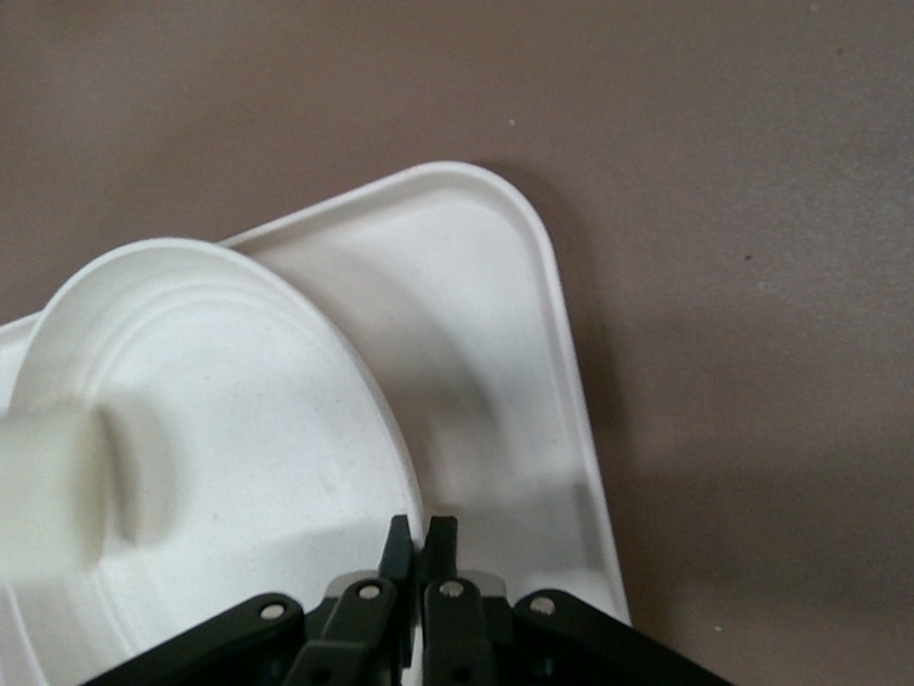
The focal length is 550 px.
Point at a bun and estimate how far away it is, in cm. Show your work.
Position in the image: (50, 495)
Edge pixels: (57, 405), (57, 578)
Span in pixels = 578 - 405 = 173 px
Actual span ≈ 6.2 cm
Depth = focal length * actual span / span in pixels = 550 * 6.2 / 173 = 19.7 cm
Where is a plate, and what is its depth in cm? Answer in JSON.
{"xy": [242, 429], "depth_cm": 19.0}
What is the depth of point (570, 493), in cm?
15.3
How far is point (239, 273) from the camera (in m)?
0.174
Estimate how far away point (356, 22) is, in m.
0.176
